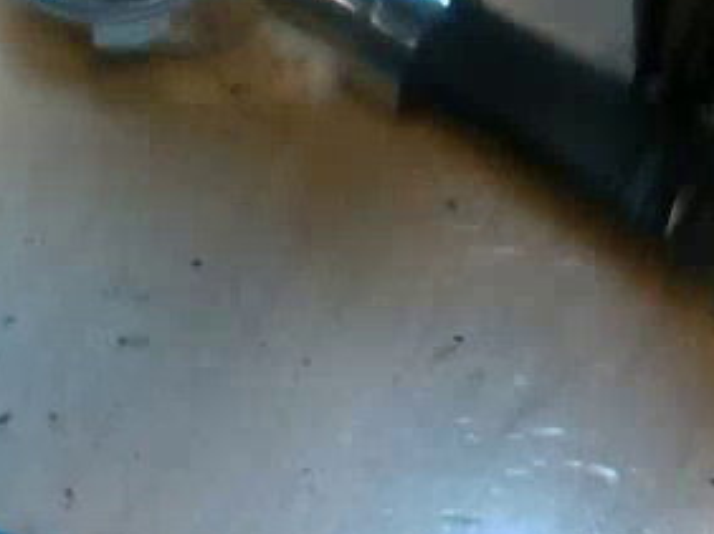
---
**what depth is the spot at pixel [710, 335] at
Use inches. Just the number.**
11.2

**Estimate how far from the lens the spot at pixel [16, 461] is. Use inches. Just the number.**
10.7

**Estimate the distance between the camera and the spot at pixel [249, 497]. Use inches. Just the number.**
10.7

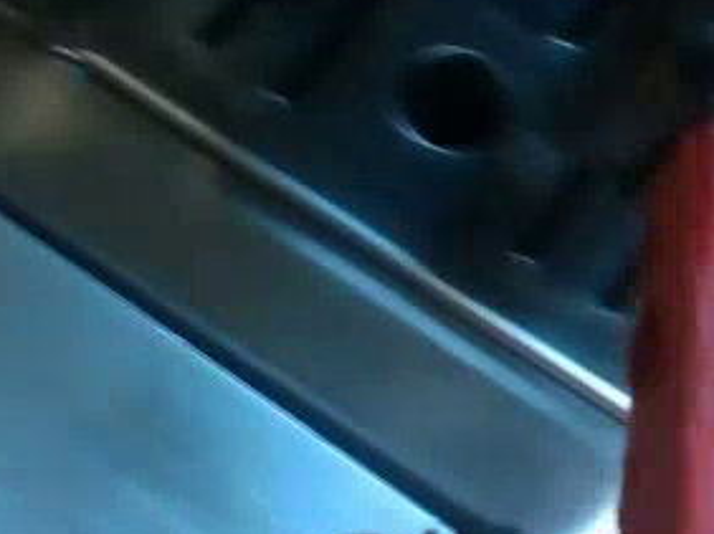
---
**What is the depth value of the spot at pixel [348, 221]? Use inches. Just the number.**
9.5

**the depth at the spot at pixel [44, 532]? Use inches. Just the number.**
8.7

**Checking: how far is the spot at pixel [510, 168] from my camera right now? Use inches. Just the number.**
9.7

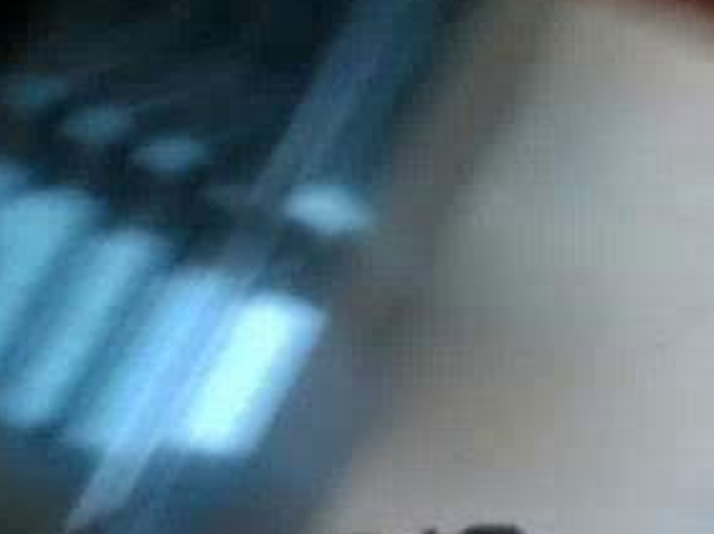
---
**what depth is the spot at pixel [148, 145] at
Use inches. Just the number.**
11.5

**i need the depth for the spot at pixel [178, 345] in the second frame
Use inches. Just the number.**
9.2

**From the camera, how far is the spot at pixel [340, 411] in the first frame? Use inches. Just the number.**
10.9

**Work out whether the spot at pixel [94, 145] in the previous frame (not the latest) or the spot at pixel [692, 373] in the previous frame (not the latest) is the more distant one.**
spot at pixel [94, 145] in the previous frame (not the latest)

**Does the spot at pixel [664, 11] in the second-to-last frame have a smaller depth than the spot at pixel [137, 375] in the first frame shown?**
Yep

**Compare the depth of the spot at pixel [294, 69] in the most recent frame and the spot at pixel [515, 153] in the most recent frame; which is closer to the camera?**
spot at pixel [294, 69] in the most recent frame

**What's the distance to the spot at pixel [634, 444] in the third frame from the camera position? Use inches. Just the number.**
12.4

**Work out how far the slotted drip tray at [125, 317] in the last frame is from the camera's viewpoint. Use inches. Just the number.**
11.1

